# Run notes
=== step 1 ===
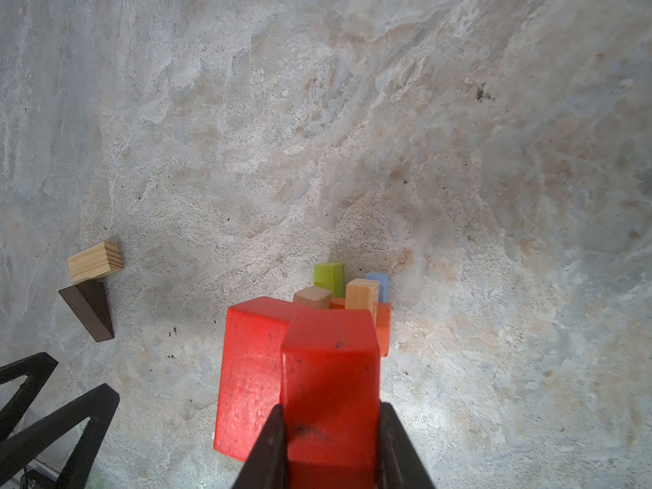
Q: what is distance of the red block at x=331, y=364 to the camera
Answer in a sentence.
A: The red block at x=331, y=364 lies at roughly 7.7 centimeters from the camera.
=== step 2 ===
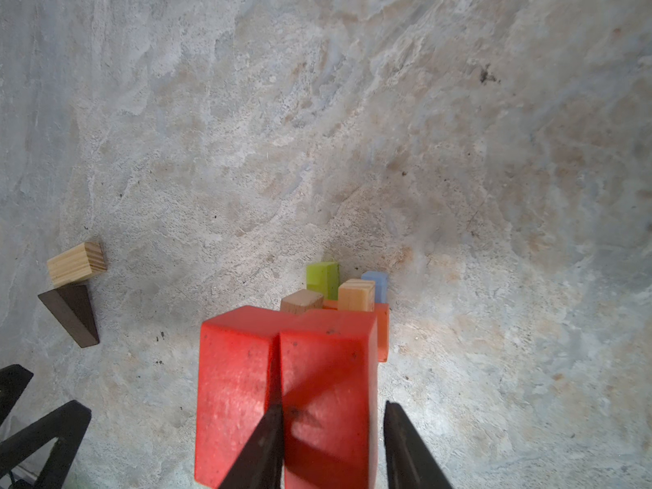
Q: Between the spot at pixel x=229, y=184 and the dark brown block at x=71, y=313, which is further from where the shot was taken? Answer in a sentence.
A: Of the dark brown block at x=71, y=313 and the spot at pixel x=229, y=184, the one farther from the camera is the dark brown block at x=71, y=313.
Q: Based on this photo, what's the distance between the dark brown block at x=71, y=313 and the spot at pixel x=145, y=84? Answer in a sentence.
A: The distance from the dark brown block at x=71, y=313 to the spot at pixel x=145, y=84 is 21.9 centimeters.
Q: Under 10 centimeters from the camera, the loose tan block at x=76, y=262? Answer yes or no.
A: No
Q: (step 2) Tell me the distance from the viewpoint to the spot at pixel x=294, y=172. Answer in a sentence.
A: Looking through the camera, the spot at pixel x=294, y=172 is about 21.7 centimeters away.
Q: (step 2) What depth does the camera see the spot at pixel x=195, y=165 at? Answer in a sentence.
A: In camera coordinates, the spot at pixel x=195, y=165 has a depth of 24.7 centimeters.
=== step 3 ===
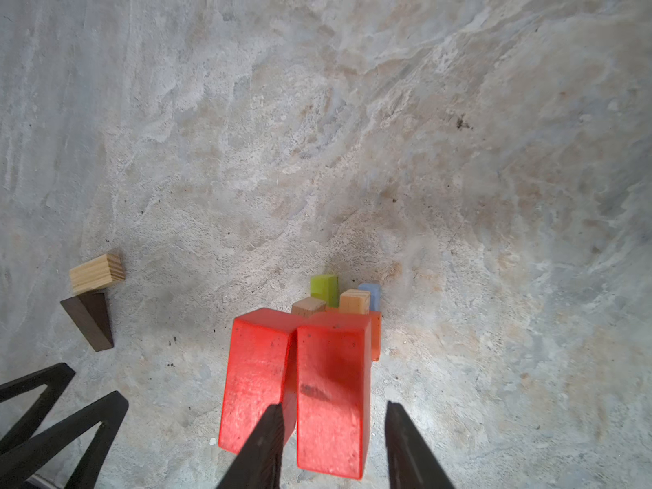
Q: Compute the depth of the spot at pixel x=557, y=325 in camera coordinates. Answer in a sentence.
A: The spot at pixel x=557, y=325 has a depth from the camera of 18.5 centimeters.
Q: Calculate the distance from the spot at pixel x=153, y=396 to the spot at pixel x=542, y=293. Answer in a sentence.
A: The 3D distance between the spot at pixel x=153, y=396 and the spot at pixel x=542, y=293 comes to 37.5 centimeters.
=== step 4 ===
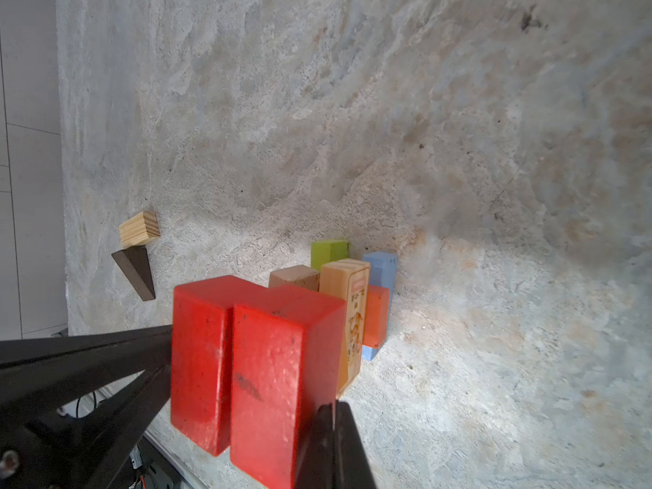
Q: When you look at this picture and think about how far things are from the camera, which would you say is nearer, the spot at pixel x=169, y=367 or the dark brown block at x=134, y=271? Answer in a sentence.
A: The spot at pixel x=169, y=367 and the dark brown block at x=134, y=271 differ in depth, and the closer of them is the spot at pixel x=169, y=367.
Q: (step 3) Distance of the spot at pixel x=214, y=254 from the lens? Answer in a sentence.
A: In camera coordinates, the spot at pixel x=214, y=254 has a depth of 27.4 centimeters.
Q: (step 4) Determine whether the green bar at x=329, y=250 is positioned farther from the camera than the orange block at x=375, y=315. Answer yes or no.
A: Yes
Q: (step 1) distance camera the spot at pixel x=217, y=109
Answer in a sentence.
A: The spot at pixel x=217, y=109 appears at a camera distance of 26.1 centimeters.
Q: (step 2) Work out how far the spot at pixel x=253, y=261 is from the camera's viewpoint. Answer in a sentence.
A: Looking through the camera, the spot at pixel x=253, y=261 is about 23.0 centimeters away.
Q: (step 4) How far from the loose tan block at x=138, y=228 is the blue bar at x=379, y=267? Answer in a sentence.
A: Between the blue bar at x=379, y=267 and the loose tan block at x=138, y=228, the distance is 29.7 centimeters.
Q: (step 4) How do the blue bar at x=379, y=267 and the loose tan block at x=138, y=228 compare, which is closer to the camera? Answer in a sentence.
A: Depth-wise, of the blue bar at x=379, y=267 and the loose tan block at x=138, y=228, the nearer is the blue bar.
